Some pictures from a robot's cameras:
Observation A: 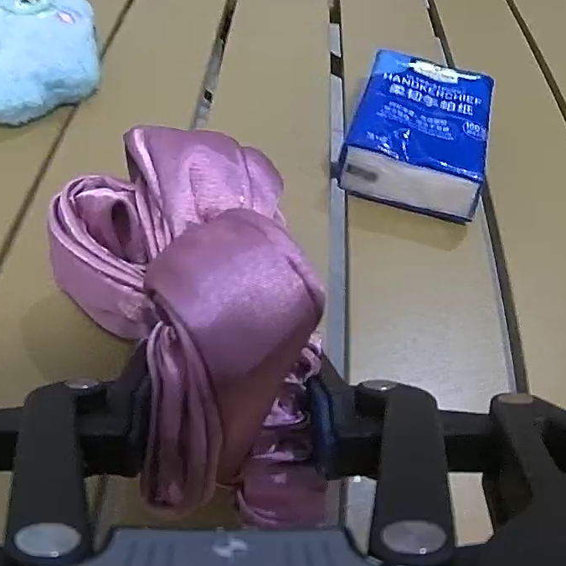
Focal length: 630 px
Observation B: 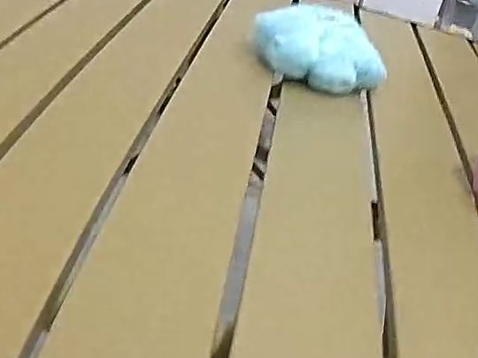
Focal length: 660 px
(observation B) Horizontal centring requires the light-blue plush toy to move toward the left.
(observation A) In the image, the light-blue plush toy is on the left.
